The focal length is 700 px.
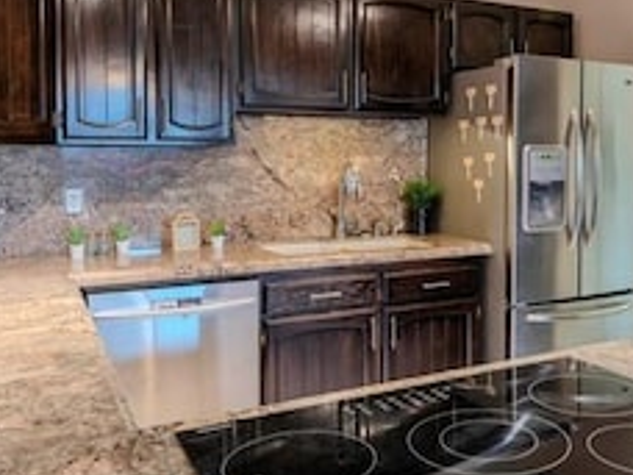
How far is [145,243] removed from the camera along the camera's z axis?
348cm

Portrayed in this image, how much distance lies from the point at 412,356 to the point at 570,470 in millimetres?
2306

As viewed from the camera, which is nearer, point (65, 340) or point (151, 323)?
point (65, 340)

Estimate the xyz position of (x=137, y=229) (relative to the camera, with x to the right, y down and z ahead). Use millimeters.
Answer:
(-803, -59, 3502)

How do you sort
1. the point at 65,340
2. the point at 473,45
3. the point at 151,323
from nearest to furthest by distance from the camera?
1. the point at 65,340
2. the point at 151,323
3. the point at 473,45

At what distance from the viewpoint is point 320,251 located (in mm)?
3293

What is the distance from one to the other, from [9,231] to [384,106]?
1784 millimetres

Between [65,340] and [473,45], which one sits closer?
[65,340]

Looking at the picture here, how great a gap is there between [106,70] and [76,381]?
1.91 meters

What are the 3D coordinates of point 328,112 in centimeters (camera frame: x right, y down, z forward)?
(9, -63, 343)

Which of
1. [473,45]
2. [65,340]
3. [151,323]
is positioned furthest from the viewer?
[473,45]

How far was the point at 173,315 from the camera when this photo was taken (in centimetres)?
290

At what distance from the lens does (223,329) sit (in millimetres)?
2974

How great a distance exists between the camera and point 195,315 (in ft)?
9.62

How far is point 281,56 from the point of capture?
3328 millimetres

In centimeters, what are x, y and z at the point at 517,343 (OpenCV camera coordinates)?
(97, 49, 322)

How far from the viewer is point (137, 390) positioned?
113 inches

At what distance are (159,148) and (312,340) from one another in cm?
119

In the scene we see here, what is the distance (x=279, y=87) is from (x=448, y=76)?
2.99 feet

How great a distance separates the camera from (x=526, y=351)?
10.6ft

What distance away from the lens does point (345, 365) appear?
3197 millimetres

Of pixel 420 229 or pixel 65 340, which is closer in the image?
pixel 65 340

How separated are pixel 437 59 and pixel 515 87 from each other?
610 mm
